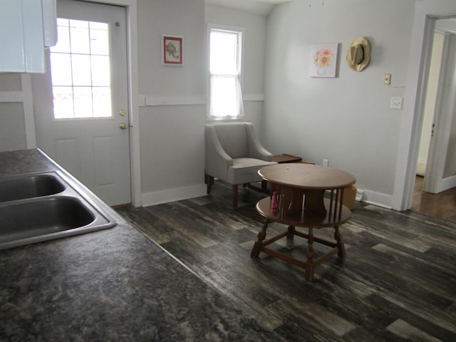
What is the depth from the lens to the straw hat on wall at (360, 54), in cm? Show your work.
Edges: (359, 37), (359, 71)
Actual size across the view ≈ 39.4 cm
Size in pixels = 71 − 37 = 34 px
Focal length ≈ 370 px
Distance from the camera = focal length × actual size / size in pixels = 370 × 39.4 / 34 = 428.8 cm
